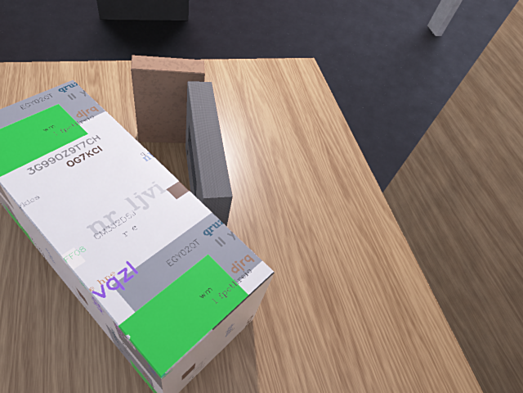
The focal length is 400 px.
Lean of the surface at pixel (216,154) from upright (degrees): 90
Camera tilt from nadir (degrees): 37
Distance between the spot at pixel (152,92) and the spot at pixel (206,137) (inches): 4
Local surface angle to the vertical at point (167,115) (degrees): 0
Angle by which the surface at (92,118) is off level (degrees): 0
